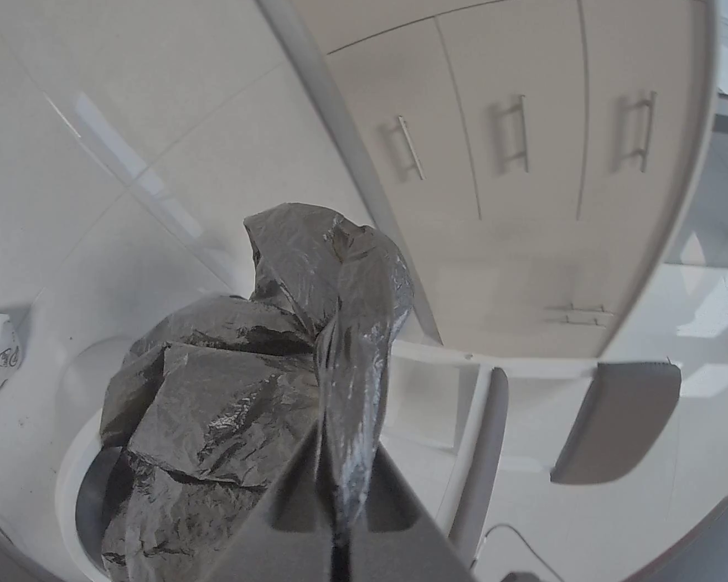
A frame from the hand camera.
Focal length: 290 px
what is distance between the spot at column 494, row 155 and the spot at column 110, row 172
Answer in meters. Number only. 0.645
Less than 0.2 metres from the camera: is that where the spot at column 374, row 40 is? Nope.
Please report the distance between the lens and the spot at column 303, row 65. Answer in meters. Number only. 0.510
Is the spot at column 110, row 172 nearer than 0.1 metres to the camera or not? Nope.
